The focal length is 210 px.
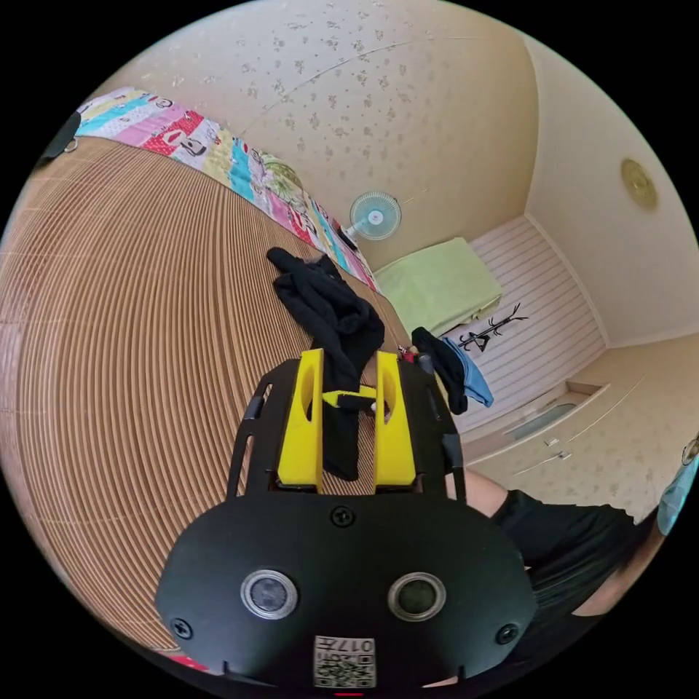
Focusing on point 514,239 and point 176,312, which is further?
point 514,239

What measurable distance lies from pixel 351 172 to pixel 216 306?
148.6cm

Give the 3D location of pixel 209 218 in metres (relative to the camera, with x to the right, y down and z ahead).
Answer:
(-0.303, -0.292, 0.313)

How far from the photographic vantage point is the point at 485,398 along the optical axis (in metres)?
0.792

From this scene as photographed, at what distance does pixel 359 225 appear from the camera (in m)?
1.315

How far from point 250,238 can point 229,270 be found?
0.160 m

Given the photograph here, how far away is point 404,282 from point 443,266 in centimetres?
49.4

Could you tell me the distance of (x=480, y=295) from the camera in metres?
1.906

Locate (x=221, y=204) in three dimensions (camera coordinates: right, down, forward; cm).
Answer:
(-32.3, -37.5, 36.3)

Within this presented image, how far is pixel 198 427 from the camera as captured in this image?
7.22 inches

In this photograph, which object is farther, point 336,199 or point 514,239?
point 514,239

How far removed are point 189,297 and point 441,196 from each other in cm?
218.0

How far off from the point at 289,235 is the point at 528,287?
9.043 ft

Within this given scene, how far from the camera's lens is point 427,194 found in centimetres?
143.3

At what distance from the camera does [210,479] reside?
16.4 centimetres

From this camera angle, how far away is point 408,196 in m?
1.418

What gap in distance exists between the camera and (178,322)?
208mm

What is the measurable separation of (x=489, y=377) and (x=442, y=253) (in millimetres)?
1547

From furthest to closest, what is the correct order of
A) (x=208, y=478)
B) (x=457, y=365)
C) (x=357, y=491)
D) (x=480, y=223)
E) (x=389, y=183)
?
(x=480, y=223)
(x=389, y=183)
(x=457, y=365)
(x=357, y=491)
(x=208, y=478)

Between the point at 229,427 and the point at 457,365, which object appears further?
the point at 457,365

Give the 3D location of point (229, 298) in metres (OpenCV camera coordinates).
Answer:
(-0.205, -0.098, 0.301)

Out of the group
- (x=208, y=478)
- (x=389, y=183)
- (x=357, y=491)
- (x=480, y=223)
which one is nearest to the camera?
(x=208, y=478)

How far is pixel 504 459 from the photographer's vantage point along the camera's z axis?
4.324 feet
